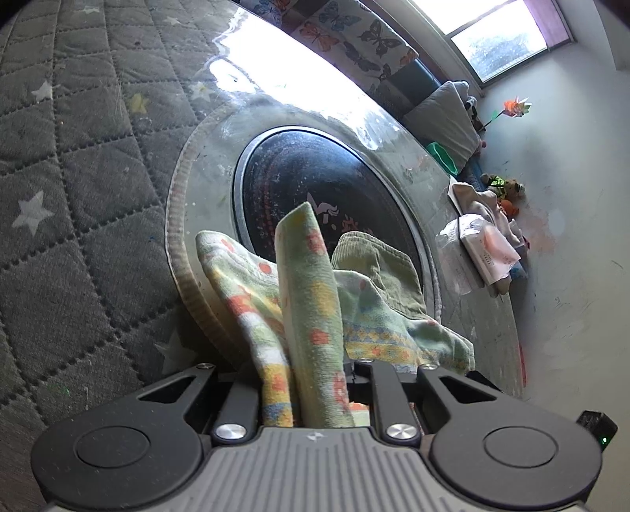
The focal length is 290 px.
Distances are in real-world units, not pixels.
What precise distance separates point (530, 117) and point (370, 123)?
94.94 inches

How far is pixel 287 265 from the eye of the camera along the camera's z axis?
11.0cm

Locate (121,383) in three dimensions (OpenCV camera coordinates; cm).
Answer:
(-8.8, 4.8, 10.3)

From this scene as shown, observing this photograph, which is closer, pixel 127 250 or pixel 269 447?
pixel 269 447

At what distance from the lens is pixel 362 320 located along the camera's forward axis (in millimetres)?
181

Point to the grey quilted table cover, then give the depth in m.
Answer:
(79, 166), 0.114 m

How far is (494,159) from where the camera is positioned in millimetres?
1928

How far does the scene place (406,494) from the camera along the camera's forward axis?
4.1 cm

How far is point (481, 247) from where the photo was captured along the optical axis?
458 millimetres

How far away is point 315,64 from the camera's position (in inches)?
14.32

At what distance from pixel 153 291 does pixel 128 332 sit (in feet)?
0.08

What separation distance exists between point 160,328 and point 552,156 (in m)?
2.46

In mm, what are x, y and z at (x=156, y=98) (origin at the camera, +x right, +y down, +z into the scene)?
(-119, -131, 161)

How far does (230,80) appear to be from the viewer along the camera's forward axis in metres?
0.22

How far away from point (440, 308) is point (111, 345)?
0.33m

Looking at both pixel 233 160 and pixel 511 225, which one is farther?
pixel 511 225

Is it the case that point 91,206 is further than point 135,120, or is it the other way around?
point 135,120

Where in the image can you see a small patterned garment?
(307,299)

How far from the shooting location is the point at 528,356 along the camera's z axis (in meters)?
1.35
